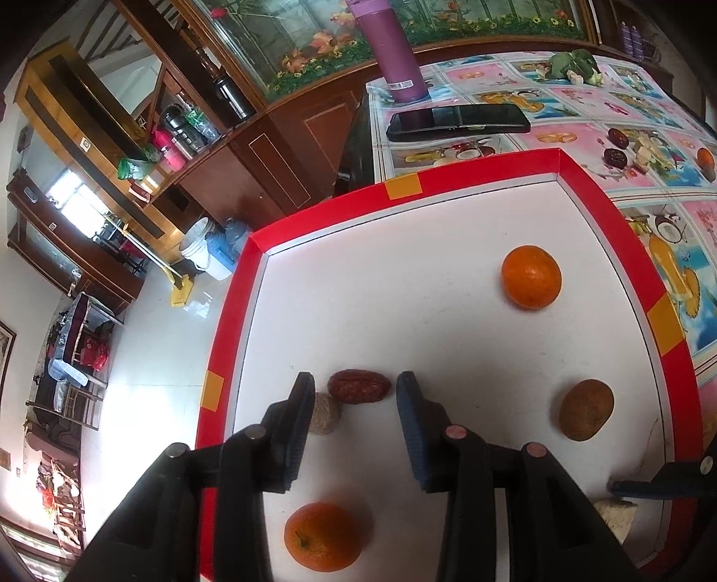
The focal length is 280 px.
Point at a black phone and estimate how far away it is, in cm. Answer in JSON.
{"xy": [457, 120], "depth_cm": 24.1}
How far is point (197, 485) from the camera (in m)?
0.061
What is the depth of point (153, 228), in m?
1.546
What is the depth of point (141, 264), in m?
2.842
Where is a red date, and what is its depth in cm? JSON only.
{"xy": [358, 387], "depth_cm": 12.2}
